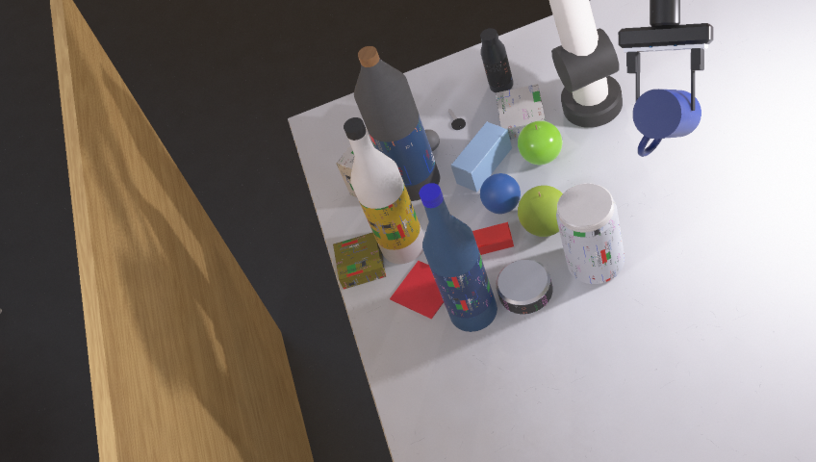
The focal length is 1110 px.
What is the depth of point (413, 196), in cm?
189.3
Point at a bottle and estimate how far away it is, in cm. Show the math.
Location: (383, 197)
Endpoints: (358, 198), (403, 181)
Size in the image = √((403 − 358)² + (198 − 181)²) = 48 px
True size ≈ 7.4 cm
Depth = focal length × true size / size in the image = 1110 × 7.4 / 48 = 171.1 cm
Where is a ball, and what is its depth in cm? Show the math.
Location: (499, 193)
Endpoints: (480, 193), (520, 193)
Size in the image = 520 − 480 = 40 px
True size ≈ 6.4 cm
Depth = focal length × true size / size in the image = 1110 × 6.4 / 40 = 177.6 cm
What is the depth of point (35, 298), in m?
2.850
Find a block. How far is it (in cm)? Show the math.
Location: (481, 156)
Endpoints: (459, 184), (504, 128)
Size in the image = √((504 − 459)² + (184 − 128)²) = 72 px
True size ≈ 12.1 cm
Depth = focal length × true size / size in the image = 1110 × 12.1 / 72 = 186.5 cm
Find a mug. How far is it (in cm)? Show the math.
Location: (664, 116)
Endpoints: (649, 91), (673, 137)
Size in the image = √((673 − 649)² + (137 − 91)²) = 52 px
True size ≈ 7.0 cm
Depth = focal length × true size / size in the image = 1110 × 7.0 / 52 = 149.4 cm
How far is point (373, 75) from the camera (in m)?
1.701
